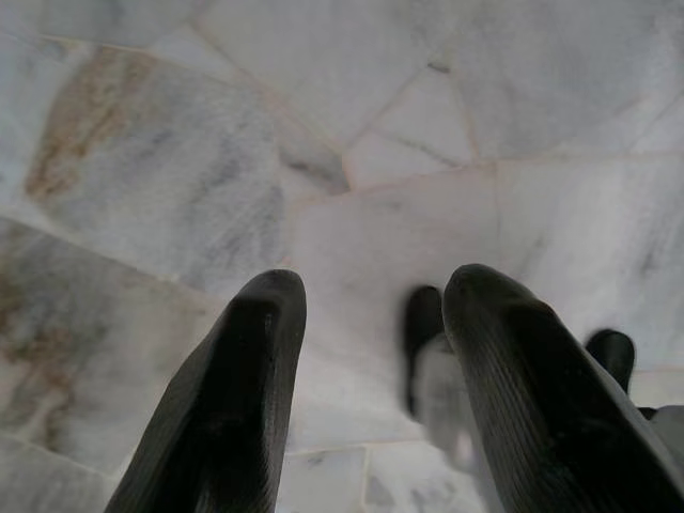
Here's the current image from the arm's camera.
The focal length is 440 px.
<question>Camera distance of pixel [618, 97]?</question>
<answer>0.649 metres</answer>
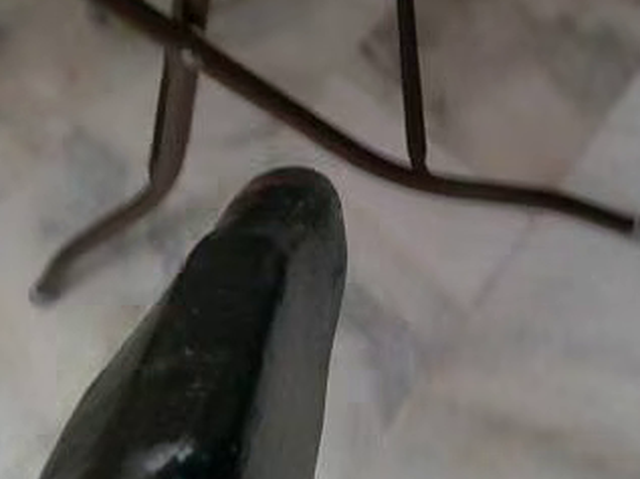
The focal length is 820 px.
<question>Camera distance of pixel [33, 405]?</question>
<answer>0.879 metres</answer>
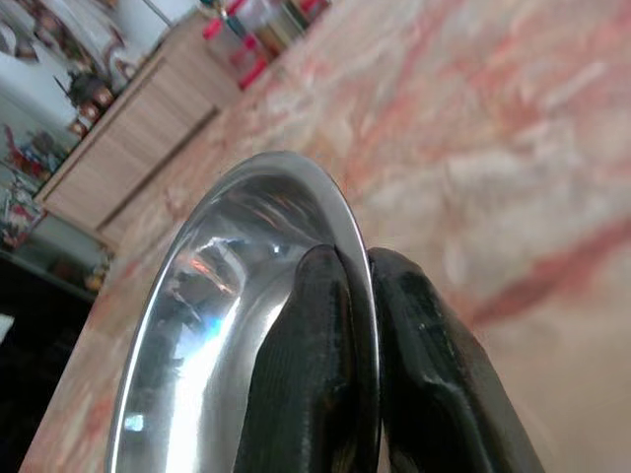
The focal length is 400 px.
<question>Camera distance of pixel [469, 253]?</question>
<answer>0.197 metres</answer>
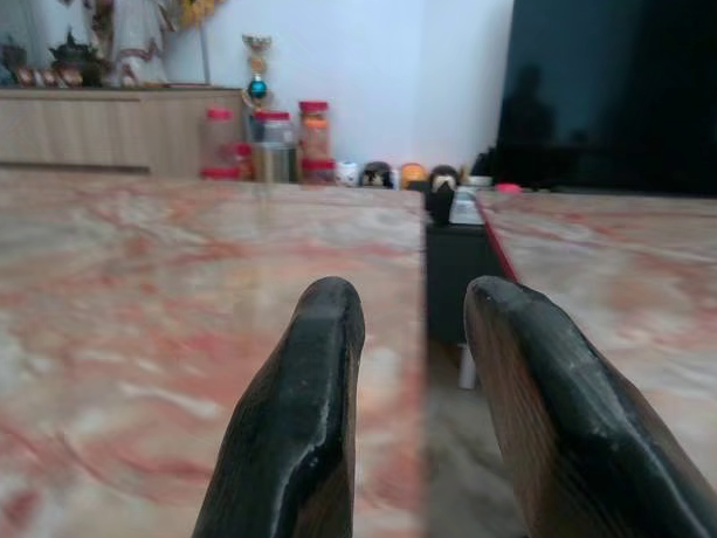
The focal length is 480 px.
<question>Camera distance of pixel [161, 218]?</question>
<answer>0.678 metres</answer>
